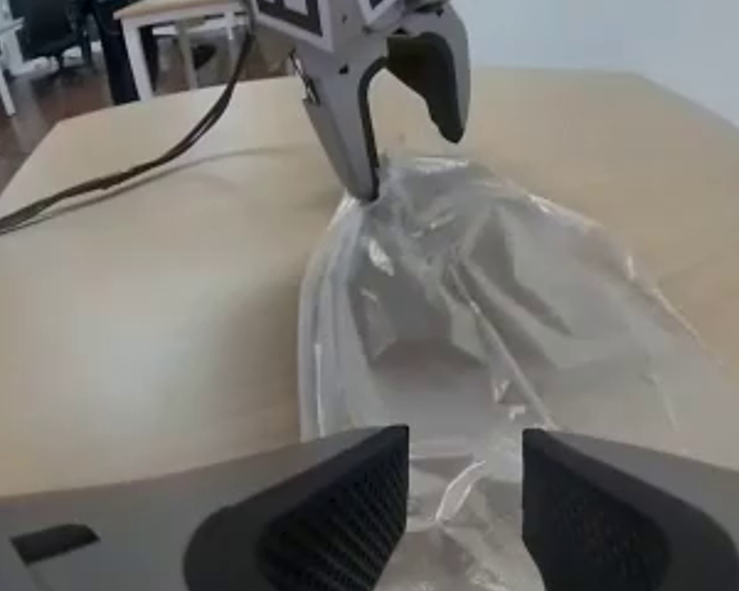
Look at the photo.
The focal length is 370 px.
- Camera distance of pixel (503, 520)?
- Somewhere near 5.1 inches.
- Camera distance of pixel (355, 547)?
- Somewhere near 3.8 inches.
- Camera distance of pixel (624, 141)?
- Somewhere near 13.1 inches.
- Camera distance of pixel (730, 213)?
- Somewhere near 9.5 inches.
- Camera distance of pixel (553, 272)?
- Somewhere near 8.3 inches.
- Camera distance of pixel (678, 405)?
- Somewhere near 5.7 inches.
